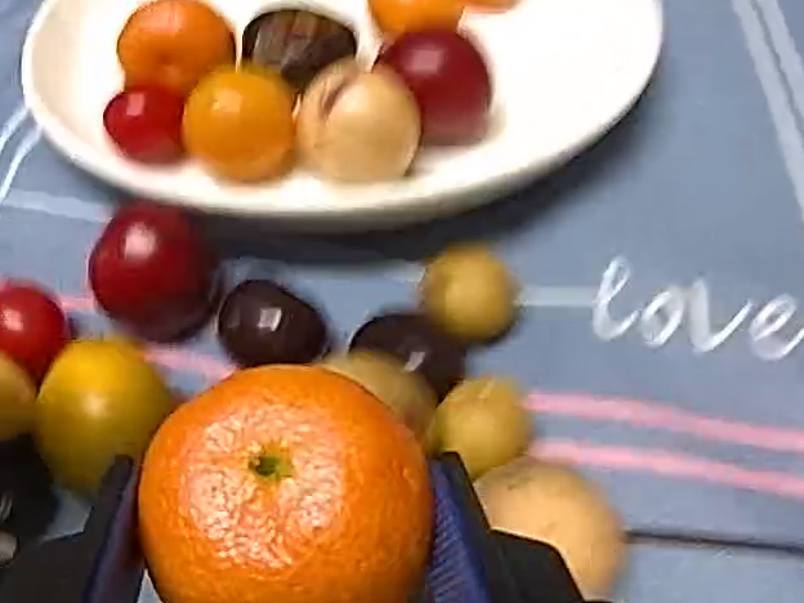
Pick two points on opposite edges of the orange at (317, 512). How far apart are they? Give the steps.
True size ≈ 4.0 cm
Edges: (138, 512), (432, 512)
Size in pixels = 432 - 138 = 294 px
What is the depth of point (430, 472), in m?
0.11
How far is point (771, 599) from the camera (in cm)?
15.7
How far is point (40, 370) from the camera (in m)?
0.22
